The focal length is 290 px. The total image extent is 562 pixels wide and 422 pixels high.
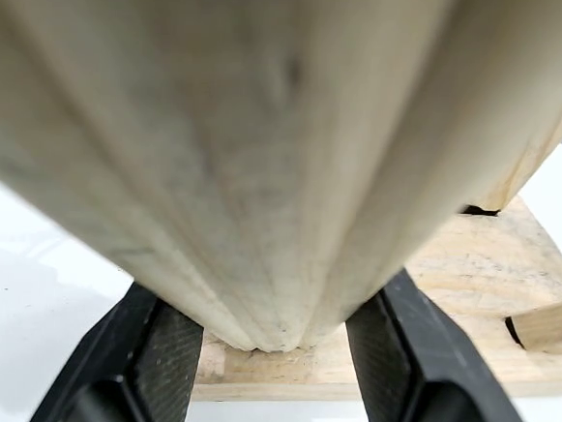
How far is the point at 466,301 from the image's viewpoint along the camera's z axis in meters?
0.140

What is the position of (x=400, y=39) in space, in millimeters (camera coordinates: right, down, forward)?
(12, -17, 30)

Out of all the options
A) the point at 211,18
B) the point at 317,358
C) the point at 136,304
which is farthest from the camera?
the point at 317,358

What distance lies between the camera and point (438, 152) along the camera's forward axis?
0.039 metres

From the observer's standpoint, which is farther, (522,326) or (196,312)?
(522,326)

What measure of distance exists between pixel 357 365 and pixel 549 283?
0.484 feet

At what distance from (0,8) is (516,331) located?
182mm

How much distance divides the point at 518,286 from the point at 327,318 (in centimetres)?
13.4

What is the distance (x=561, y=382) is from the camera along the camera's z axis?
0.389 feet

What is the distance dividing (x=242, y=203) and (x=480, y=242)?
0.575ft

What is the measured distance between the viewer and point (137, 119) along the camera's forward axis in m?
0.034

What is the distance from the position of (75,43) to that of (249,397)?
112mm

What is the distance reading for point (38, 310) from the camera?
0.472 ft

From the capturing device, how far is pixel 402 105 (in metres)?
0.034

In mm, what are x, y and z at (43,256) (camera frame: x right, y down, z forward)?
(-136, 26, 165)

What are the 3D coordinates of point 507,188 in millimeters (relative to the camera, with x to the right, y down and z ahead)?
(130, -13, 173)

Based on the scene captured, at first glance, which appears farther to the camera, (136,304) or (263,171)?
(136,304)

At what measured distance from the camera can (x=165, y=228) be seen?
48mm

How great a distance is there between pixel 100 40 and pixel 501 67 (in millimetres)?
41

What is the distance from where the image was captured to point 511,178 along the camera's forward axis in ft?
0.555

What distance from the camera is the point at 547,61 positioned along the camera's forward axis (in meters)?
0.032

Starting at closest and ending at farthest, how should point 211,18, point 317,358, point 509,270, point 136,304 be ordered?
1. point 211,18
2. point 136,304
3. point 317,358
4. point 509,270

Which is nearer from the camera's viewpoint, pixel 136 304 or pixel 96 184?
pixel 96 184
